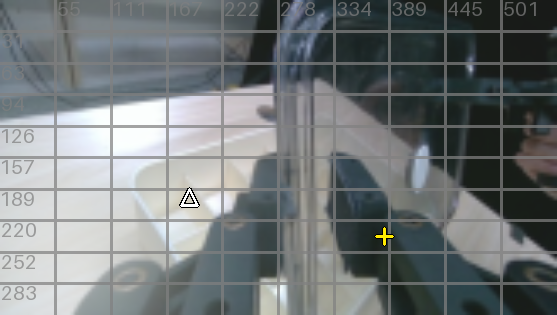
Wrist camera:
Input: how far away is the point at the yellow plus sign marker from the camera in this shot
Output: The camera is 7.0 cm from the point at the yellow plus sign marker.
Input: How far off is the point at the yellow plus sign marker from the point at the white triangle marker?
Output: That's roughly 25.5 cm.
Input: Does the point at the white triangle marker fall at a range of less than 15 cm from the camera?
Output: No.
